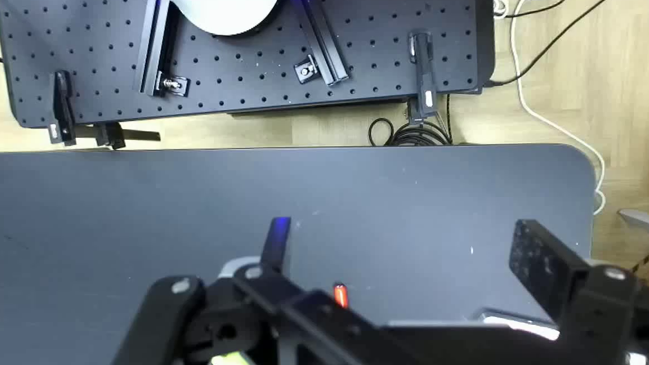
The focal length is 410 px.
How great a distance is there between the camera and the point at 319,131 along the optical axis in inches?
57.02

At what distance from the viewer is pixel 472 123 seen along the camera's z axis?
4.637 ft

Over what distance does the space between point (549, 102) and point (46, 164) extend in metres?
1.421

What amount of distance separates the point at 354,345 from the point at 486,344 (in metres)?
0.031

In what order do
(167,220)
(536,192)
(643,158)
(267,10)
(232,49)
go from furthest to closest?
(643,158) > (167,220) > (536,192) > (232,49) > (267,10)

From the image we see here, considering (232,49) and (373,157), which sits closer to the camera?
(232,49)

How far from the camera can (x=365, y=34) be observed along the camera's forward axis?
0.530 metres

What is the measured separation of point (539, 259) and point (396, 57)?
1.419 feet

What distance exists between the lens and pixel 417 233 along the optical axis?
0.625 meters

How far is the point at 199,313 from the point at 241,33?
0.510 m

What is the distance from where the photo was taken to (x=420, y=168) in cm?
61.3

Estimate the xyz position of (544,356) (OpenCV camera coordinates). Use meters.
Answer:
(0.041, 0.033, 0.077)

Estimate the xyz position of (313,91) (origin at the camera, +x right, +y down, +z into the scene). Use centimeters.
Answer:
(-1.5, -12.2, 55.1)

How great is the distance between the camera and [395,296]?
2.104 feet

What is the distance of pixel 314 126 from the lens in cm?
144.9

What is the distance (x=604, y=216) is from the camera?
139.8 cm

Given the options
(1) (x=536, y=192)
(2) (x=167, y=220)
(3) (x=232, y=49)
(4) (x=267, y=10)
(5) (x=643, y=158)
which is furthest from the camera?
(5) (x=643, y=158)

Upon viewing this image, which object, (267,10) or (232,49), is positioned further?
(232,49)

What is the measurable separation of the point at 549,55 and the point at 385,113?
0.570 meters

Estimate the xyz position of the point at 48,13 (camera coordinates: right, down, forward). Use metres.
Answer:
(-0.386, -0.237, 0.579)

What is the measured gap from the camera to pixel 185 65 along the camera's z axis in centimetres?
56.5

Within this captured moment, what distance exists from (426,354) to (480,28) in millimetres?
524

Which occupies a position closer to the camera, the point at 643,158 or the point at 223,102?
the point at 223,102
